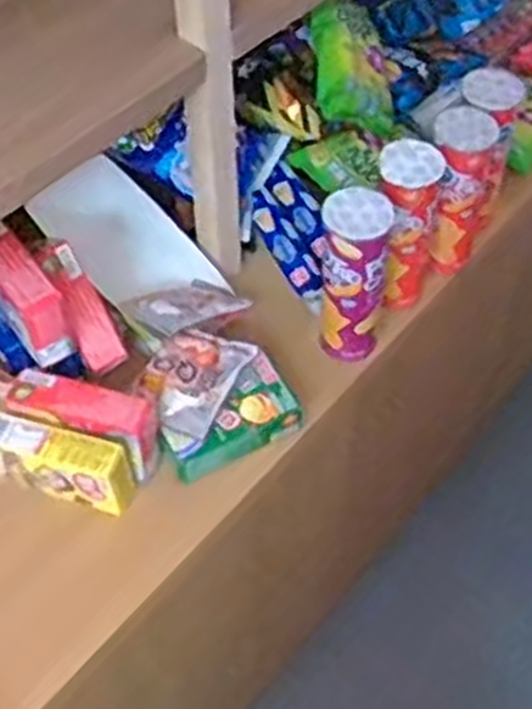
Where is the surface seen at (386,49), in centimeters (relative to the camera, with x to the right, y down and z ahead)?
(16.2, -41.3, 122.4)

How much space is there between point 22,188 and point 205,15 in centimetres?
42.4

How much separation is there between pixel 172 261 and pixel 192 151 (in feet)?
0.623

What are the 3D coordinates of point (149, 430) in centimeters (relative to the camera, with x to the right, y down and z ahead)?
(-11.4, 7.3, 94.3)

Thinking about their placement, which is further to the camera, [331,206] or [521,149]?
[521,149]

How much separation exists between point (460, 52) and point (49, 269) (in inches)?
26.99

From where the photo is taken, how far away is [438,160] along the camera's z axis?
3.173 ft

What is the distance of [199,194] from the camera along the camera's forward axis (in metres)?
1.036

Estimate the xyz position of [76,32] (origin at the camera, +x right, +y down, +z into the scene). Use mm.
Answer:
(-214, -363, 1045)

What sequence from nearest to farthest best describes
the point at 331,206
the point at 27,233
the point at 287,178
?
the point at 331,206
the point at 27,233
the point at 287,178

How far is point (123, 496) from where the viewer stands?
3.043 ft

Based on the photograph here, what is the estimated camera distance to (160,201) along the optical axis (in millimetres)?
1086

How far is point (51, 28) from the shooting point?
1.045 meters

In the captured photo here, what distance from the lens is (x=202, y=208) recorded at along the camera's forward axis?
3.437 ft

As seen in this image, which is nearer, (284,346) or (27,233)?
(27,233)

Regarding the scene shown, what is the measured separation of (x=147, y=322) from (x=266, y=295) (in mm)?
180

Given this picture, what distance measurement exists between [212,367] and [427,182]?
0.988 feet

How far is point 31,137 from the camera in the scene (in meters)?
1.117

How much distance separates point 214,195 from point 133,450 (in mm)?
291

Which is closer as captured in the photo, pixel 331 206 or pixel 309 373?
pixel 331 206

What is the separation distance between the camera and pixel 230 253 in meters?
1.118

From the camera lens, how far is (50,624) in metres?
1.223

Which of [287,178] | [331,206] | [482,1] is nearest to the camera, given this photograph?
[331,206]
